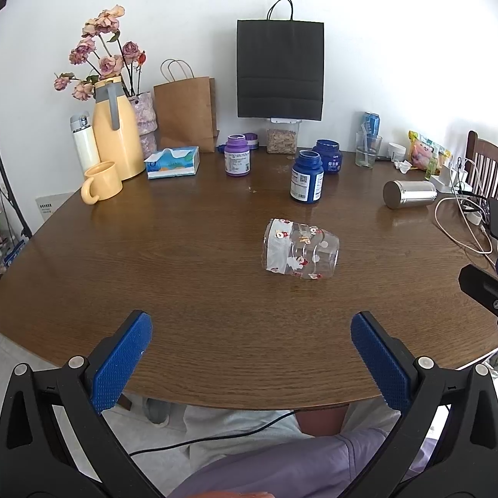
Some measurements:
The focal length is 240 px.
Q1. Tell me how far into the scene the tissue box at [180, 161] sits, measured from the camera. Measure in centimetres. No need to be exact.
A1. Approx. 56 centimetres

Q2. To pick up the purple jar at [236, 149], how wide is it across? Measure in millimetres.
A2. Approx. 61 millimetres

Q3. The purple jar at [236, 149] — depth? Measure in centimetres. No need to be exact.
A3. Approx. 53 centimetres

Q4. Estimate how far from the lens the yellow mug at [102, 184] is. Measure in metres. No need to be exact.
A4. Approx. 0.49 metres

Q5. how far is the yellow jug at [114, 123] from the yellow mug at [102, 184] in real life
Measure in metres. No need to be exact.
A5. Approx. 0.16 metres

